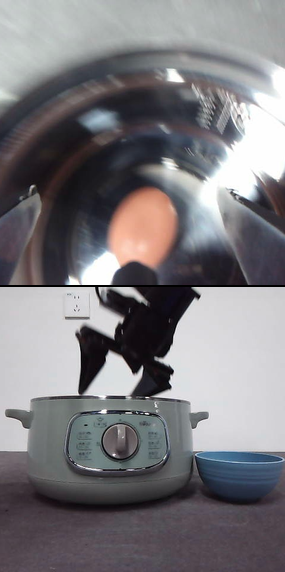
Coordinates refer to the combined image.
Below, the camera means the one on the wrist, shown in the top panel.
The forward offset of the reddish-brown egg at pixel 143,225 from the gripper's fingertips along the tool axis is 1.0 inches.
The TCP must translate sideways to align with the reddish-brown egg at pixel 143,225, by 0.3 inches to the right.
